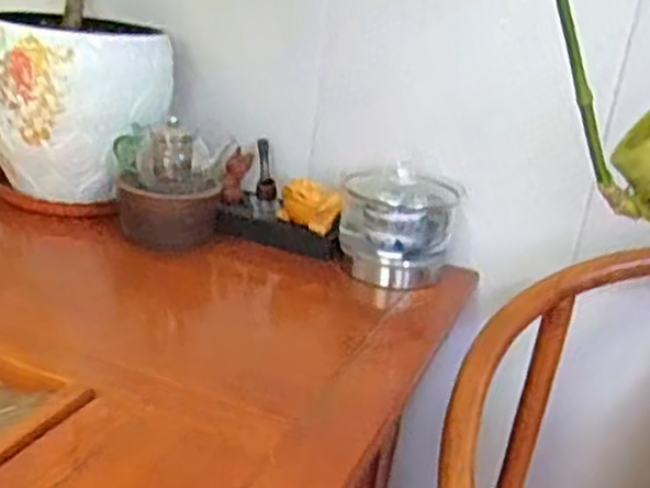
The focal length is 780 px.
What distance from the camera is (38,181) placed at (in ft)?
3.561

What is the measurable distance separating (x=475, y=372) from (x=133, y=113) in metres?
0.575

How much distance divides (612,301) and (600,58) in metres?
0.351

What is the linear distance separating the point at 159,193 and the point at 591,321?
0.662 meters

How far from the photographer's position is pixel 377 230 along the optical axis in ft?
3.341

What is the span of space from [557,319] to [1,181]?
80.7cm

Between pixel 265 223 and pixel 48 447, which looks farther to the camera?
pixel 265 223

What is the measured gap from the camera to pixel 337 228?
3.540ft

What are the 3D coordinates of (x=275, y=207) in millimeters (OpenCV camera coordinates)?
(-75, -54, 1158)

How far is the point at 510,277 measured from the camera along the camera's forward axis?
1.174m

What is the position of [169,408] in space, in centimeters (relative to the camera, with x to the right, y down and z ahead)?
(-13.9, 14.7, 68.9)

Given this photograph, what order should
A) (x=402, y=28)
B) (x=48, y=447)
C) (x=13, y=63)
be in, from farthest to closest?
(x=402, y=28)
(x=13, y=63)
(x=48, y=447)

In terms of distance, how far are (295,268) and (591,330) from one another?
45.5cm

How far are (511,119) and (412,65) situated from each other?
16.3 cm

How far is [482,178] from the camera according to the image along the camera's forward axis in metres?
1.140

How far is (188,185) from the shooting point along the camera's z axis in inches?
41.98

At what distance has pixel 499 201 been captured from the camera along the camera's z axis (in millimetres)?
1142

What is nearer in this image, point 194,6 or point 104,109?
point 104,109

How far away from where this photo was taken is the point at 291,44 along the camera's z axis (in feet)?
3.911

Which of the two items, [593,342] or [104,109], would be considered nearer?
[104,109]

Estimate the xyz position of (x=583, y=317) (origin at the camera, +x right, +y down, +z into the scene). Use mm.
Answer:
(388, 110, 1185)

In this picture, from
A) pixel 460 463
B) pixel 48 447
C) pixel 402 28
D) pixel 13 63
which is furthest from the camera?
pixel 402 28

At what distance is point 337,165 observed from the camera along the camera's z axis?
122.3cm
